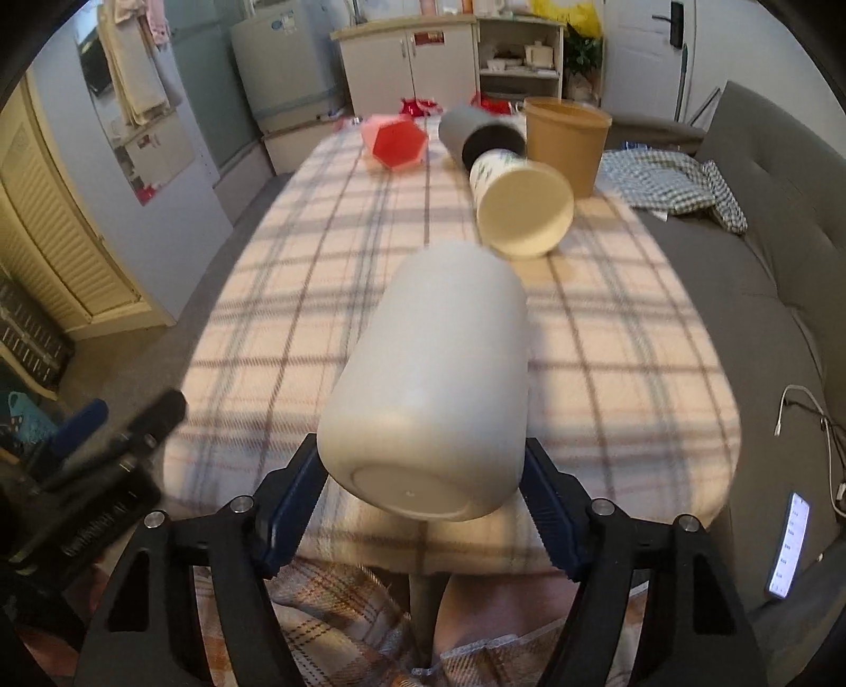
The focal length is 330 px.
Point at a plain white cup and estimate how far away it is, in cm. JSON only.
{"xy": [434, 381], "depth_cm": 8.7}
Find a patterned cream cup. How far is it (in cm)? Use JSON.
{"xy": [521, 206], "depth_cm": 20.4}
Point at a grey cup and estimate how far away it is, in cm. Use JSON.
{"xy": [481, 135], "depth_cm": 27.2}
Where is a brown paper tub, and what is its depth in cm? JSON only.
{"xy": [566, 143], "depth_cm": 22.4}
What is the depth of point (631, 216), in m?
0.255
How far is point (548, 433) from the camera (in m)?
0.156
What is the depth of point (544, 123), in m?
0.220
